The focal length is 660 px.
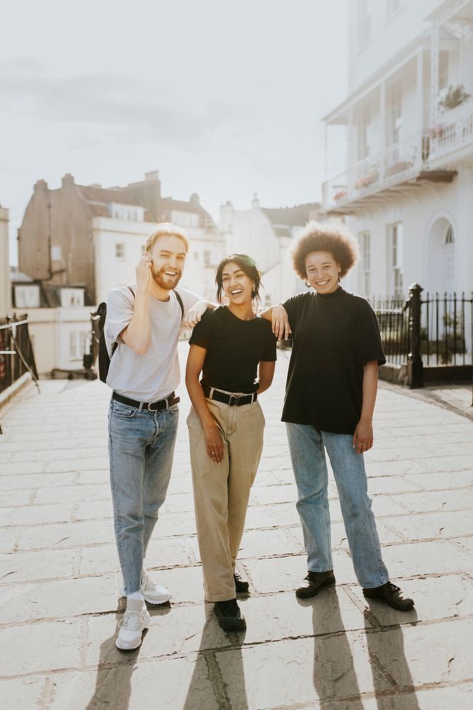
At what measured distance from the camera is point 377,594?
321 cm

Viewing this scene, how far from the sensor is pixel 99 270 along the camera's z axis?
42.3 meters

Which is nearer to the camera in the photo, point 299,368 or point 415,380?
point 299,368

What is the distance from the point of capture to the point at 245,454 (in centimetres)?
315

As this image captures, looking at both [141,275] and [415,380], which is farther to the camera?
[415,380]

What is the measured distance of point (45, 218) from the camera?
43625mm

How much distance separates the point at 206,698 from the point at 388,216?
17.7 meters

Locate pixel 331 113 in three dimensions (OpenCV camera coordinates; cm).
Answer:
(303, -768, 2095)

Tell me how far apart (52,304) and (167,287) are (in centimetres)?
4043

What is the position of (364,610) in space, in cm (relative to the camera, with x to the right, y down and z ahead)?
(61, 122, 313)

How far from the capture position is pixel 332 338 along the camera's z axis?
3215mm

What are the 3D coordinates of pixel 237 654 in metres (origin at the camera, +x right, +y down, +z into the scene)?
(0.01, 1.25, 2.75)

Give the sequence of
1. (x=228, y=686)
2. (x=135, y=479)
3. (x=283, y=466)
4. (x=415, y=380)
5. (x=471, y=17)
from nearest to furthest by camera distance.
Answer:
(x=228, y=686) → (x=135, y=479) → (x=283, y=466) → (x=415, y=380) → (x=471, y=17)

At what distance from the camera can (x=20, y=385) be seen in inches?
439

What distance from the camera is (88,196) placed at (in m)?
43.8

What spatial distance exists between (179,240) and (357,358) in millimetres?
1032

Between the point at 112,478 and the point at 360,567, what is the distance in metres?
1.29

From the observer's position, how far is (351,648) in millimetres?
2793

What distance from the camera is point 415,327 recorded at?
1041cm

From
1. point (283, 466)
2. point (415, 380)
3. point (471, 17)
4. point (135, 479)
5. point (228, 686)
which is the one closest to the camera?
point (228, 686)

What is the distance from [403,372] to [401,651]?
849 centimetres

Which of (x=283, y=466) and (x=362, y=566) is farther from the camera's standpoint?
(x=283, y=466)

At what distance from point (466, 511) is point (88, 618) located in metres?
2.72
